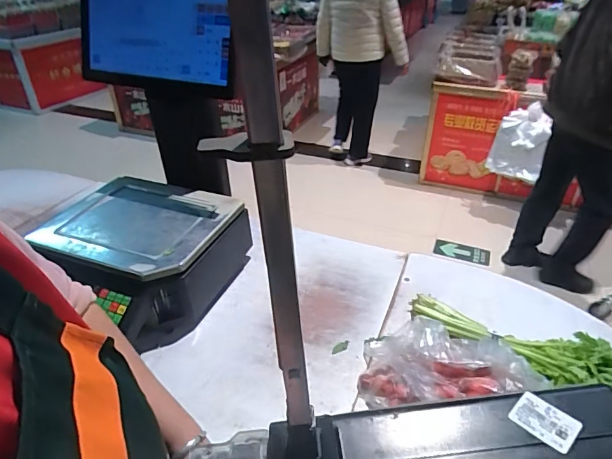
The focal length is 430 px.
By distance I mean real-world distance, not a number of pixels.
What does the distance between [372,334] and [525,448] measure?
549 millimetres

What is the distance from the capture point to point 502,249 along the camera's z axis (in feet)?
7.148

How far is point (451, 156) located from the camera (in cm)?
261.7

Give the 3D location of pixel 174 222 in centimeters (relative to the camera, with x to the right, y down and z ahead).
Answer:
(-27.2, -1.4, 88.0)

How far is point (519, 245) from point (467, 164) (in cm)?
65.8

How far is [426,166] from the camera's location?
2.781 meters

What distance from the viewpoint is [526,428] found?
0.295m

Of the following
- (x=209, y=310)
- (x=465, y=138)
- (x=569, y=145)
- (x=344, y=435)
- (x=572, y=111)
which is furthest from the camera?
(x=465, y=138)

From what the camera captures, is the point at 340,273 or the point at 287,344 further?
the point at 340,273

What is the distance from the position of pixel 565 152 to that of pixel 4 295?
2.001 metres

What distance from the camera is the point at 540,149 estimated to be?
205.8 cm

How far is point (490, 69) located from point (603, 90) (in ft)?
3.123

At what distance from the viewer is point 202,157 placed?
3.060 feet

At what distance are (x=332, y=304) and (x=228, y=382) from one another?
26.3 centimetres

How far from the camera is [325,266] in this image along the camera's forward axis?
100.1cm

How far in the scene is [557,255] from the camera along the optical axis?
1.985m

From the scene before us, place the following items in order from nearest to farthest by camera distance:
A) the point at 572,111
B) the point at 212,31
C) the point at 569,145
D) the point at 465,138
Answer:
the point at 212,31
the point at 572,111
the point at 569,145
the point at 465,138

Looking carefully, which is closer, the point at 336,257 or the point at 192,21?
the point at 192,21

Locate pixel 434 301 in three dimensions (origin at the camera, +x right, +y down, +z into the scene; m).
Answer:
(0.253, 0.141, 0.841)

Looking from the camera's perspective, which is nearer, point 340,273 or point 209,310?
point 209,310

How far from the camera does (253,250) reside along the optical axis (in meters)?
1.031

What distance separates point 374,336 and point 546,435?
541 mm

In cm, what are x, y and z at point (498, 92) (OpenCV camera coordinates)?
(100.1, -71.4, 220.6)
